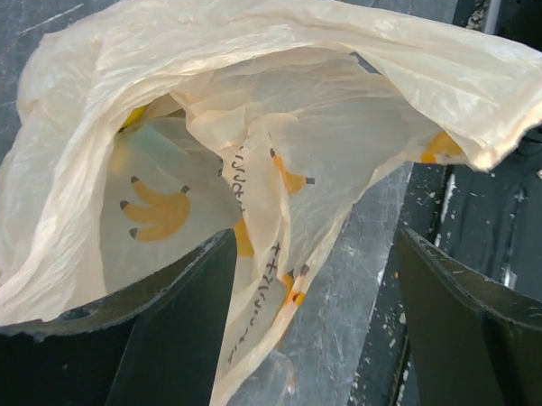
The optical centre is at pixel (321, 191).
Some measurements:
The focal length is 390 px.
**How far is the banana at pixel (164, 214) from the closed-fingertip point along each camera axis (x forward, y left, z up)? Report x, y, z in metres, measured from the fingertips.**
[0.179, 0.130, -0.001]

